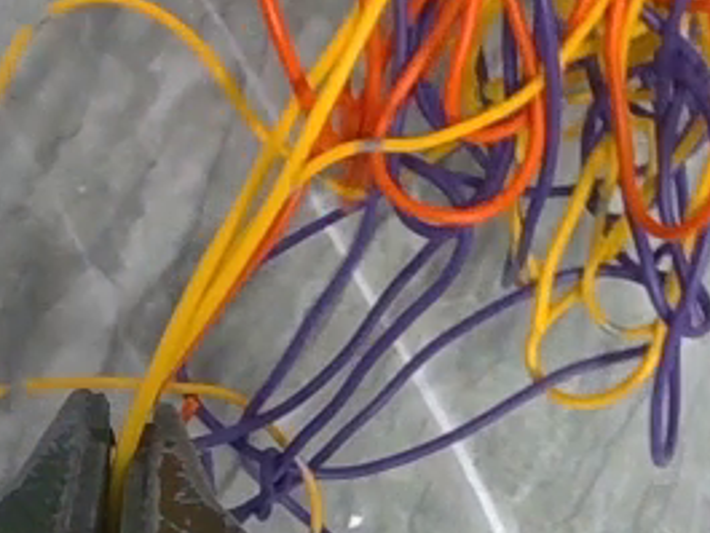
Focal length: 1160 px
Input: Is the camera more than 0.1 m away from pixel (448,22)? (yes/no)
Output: yes
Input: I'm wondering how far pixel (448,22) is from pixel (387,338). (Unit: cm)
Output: Roughly 6.2 cm in a straight line.
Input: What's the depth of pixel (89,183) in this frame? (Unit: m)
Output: Its depth is about 0.186 m.
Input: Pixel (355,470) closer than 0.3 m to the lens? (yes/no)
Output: yes
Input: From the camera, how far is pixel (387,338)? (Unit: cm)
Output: 20.7 cm.
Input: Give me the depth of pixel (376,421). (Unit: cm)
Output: The depth is 20.7 cm.
